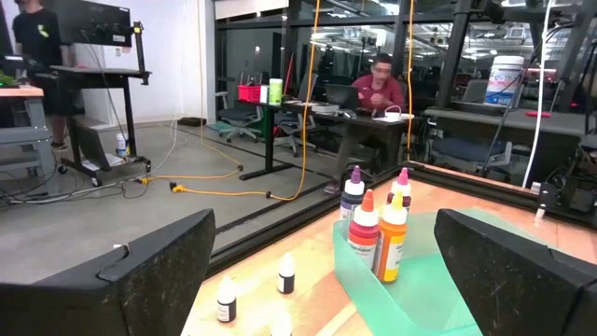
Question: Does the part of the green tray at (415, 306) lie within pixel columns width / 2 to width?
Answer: Yes

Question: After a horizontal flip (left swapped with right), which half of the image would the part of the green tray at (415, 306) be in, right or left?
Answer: Left

